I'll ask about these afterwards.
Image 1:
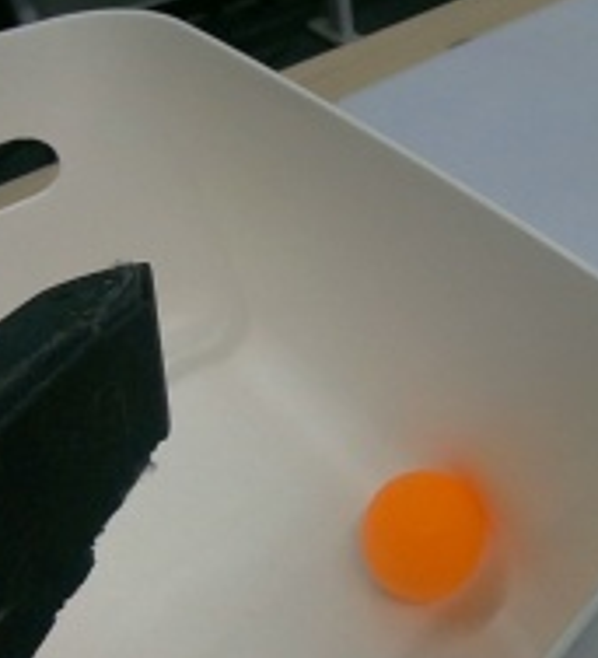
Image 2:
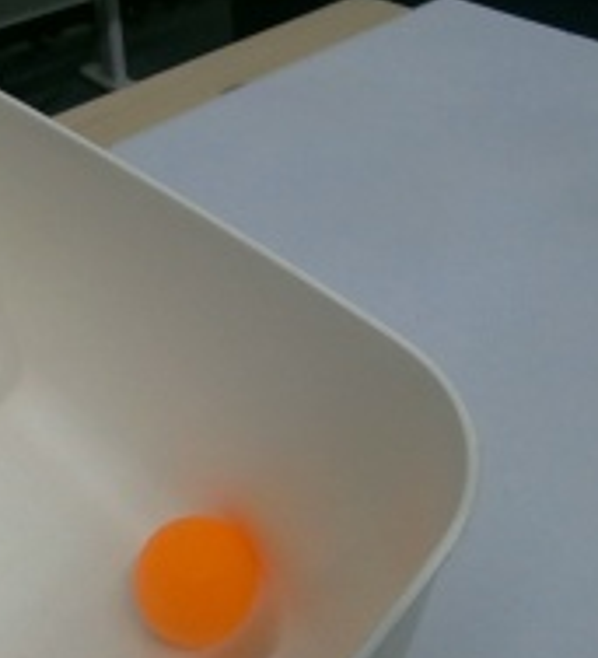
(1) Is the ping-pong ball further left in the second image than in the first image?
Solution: yes
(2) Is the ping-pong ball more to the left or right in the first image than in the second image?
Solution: right
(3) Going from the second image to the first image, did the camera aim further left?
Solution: yes
